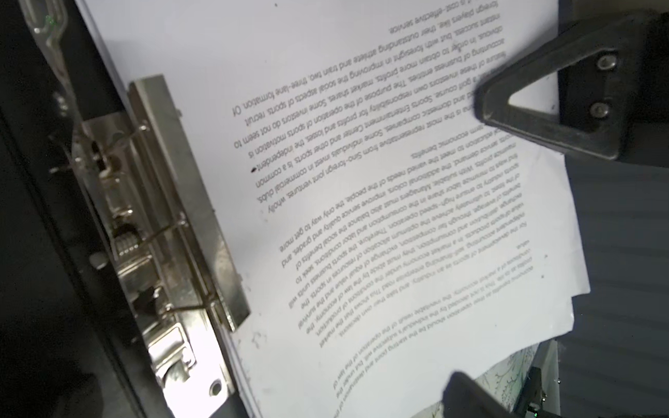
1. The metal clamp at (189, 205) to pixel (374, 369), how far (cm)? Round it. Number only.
14
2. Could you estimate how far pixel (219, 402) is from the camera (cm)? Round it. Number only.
12
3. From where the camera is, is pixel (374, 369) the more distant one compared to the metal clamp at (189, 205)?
yes
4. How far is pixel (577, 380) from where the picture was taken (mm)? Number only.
768
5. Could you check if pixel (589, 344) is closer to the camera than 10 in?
no
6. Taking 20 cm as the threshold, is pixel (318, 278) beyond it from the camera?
no
